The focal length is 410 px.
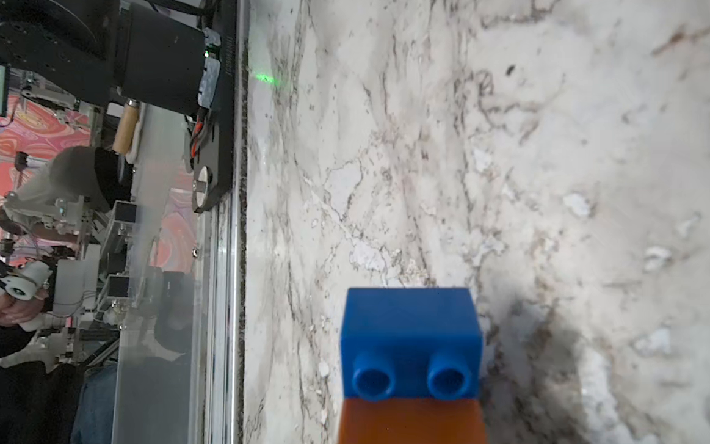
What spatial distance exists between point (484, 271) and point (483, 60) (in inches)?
2.35

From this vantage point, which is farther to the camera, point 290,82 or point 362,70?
point 290,82

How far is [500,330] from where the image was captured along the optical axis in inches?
4.11

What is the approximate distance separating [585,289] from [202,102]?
31.8cm

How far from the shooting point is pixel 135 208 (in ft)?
2.373

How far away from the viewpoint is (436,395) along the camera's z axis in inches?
3.38

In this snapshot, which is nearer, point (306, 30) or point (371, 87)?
point (371, 87)

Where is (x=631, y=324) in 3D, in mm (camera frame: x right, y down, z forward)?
(58, 20, 78)

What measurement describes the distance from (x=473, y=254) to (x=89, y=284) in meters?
0.945

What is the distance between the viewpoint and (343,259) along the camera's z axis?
0.177 metres

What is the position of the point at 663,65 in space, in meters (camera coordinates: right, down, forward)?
(0.064, -0.030, 0.081)

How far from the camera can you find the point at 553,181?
9.8 cm

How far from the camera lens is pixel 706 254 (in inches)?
2.73

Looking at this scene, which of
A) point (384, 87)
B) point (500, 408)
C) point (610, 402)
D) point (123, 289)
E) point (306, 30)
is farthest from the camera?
point (123, 289)

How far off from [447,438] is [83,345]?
3.385 ft

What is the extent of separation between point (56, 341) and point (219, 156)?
2.807 ft

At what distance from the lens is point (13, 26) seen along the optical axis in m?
0.265

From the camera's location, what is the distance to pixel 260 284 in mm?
252

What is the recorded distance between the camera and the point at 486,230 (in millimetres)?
114

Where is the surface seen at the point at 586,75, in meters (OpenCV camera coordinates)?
(0.056, -0.032, 0.096)

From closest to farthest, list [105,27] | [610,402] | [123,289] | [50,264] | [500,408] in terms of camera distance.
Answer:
[610,402]
[500,408]
[105,27]
[123,289]
[50,264]

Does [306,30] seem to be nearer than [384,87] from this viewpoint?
No

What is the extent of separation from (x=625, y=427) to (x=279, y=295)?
17.8 cm
